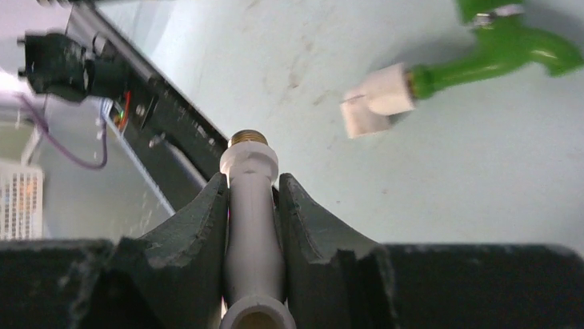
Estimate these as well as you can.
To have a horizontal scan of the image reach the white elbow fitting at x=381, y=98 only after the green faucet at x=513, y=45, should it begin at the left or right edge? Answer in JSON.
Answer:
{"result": "right"}
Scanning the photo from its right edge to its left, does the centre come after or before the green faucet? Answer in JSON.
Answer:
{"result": "after"}
